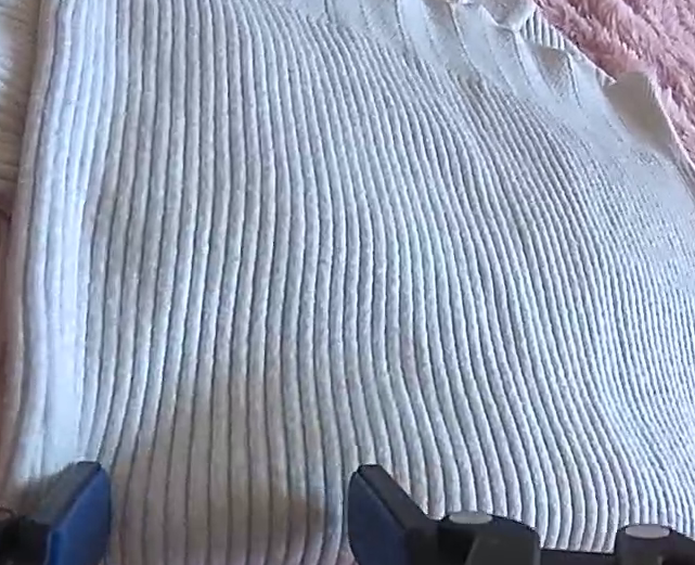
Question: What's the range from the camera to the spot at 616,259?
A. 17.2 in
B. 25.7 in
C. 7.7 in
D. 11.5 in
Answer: D

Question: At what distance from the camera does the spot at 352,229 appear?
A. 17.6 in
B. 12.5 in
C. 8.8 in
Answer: C

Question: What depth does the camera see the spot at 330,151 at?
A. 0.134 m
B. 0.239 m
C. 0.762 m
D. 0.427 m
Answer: B

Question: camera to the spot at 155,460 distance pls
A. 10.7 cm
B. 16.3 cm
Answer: B

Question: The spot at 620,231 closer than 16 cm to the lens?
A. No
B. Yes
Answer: A

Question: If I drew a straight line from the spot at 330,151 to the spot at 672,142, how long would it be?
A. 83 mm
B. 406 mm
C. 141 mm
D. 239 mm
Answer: D

